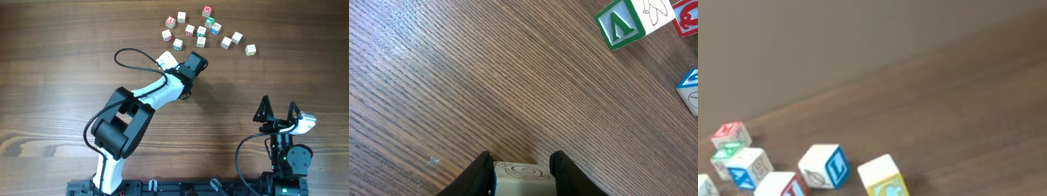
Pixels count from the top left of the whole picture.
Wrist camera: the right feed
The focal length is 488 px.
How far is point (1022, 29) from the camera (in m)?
0.59
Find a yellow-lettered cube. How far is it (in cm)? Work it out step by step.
Location: (883, 183)
Endpoints: (865, 191), (902, 175)
Size in pixels = √((902 − 865)² + (191 − 175)²) = 40 px
Physical size ≈ 3.2 cm
Depth = focal length × physical size / size in pixels = 488 × 3.2 / 40 = 39.0 cm
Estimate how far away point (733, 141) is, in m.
0.56
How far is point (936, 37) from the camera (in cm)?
63.0
